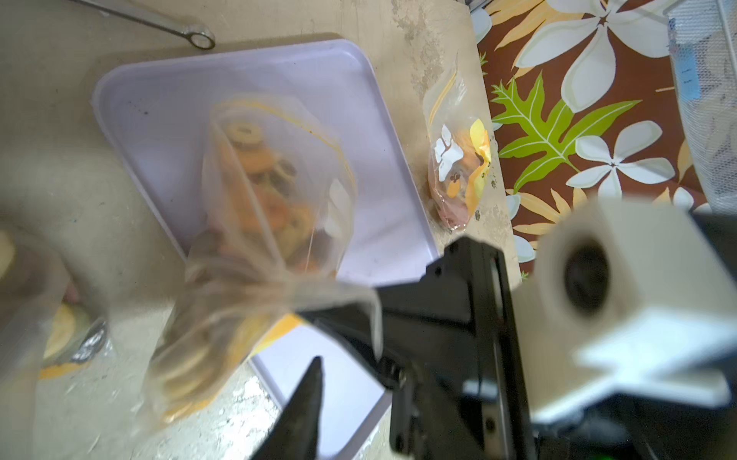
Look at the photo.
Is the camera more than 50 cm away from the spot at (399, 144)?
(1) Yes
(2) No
(2)
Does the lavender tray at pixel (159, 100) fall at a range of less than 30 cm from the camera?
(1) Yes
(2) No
(1)
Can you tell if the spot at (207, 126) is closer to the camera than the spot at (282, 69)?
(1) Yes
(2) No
(1)
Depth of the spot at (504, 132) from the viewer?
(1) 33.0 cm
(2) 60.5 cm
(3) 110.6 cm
(2)
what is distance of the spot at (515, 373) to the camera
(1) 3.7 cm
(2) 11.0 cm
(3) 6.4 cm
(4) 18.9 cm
(2)
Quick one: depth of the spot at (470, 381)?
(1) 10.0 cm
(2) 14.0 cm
(1)
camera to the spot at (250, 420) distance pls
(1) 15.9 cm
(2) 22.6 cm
(2)
